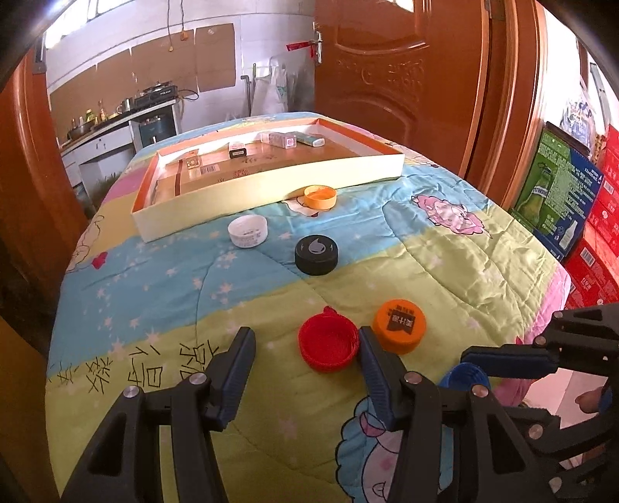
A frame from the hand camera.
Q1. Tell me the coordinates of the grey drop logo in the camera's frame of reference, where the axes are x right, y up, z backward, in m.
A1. 0.006, 0.016, -0.161

